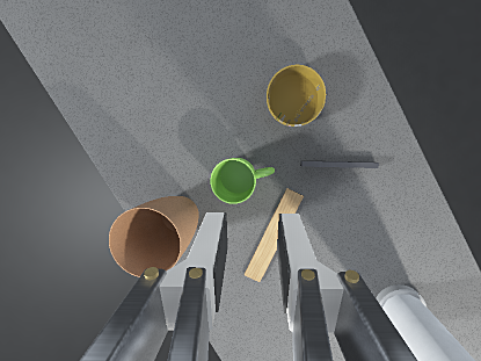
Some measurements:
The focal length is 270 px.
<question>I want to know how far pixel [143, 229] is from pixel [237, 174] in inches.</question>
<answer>7</answer>
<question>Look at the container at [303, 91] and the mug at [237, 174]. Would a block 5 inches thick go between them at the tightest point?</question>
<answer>No</answer>
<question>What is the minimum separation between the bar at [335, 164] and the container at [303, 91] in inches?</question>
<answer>2</answer>
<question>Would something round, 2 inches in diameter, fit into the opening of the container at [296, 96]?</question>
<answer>Yes</answer>
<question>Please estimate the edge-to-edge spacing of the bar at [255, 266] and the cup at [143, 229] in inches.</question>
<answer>5</answer>
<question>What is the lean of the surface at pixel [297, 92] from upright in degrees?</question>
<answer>90</answer>
